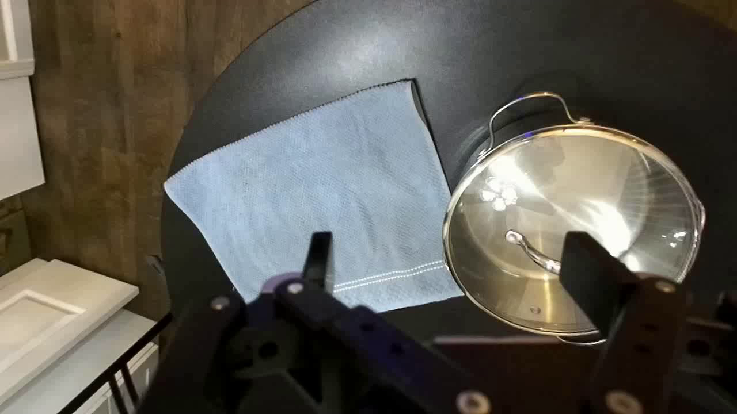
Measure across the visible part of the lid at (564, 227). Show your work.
True size: about 25.2 cm
Edge pixels: (462, 288), (673, 163)
Apparent size = sqrt((673 - 462)^2 + (288 - 163)^2) = 245 px
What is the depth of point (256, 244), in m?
0.70
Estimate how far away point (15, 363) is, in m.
1.52
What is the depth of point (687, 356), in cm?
10.8
